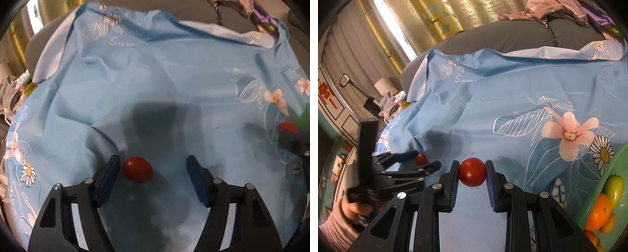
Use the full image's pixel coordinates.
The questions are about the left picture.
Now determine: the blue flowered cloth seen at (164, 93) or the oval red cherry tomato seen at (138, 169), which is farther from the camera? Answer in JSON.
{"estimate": "blue flowered cloth"}
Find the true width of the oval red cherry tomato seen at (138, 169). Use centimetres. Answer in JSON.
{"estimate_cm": 3.0}
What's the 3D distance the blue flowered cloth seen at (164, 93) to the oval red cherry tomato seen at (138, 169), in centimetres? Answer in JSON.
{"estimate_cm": 8.6}
